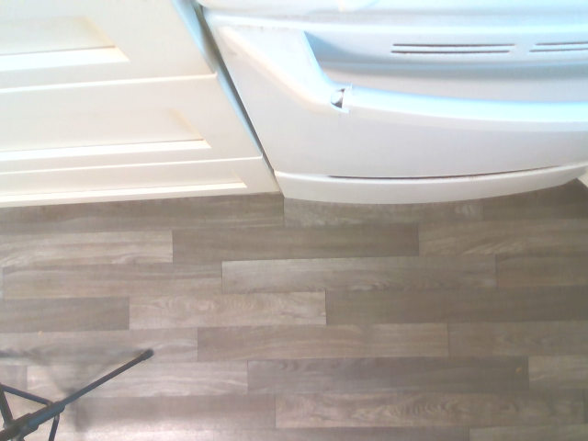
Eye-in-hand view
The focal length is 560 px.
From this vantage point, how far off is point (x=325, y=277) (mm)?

about 1130 millimetres

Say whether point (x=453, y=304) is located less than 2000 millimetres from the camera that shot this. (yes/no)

yes

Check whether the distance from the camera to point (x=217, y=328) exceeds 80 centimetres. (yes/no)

yes

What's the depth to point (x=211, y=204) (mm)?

about 1148 millimetres

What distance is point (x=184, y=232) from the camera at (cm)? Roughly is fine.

about 115 centimetres

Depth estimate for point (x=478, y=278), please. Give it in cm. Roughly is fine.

about 112 centimetres

